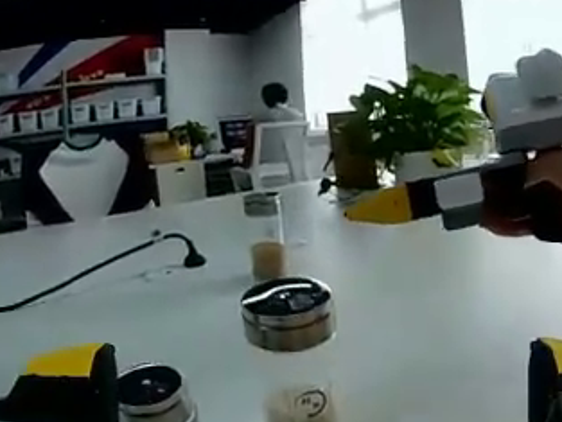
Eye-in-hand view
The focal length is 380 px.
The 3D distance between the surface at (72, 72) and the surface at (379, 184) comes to 489.4 cm.
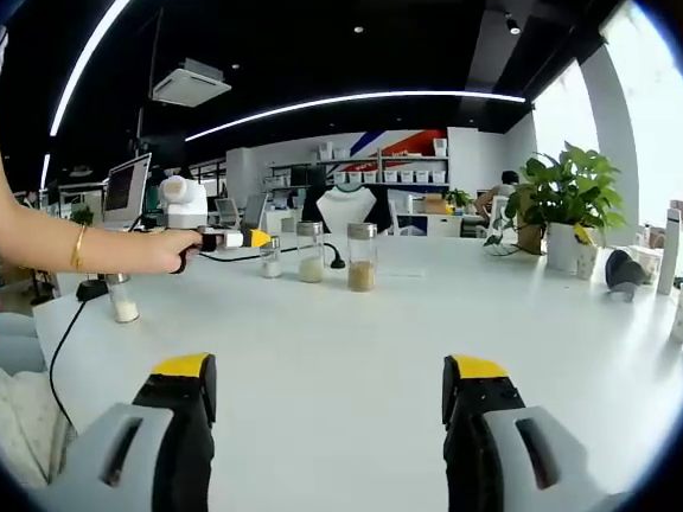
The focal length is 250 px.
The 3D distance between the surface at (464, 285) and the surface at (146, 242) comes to 54.5 cm.
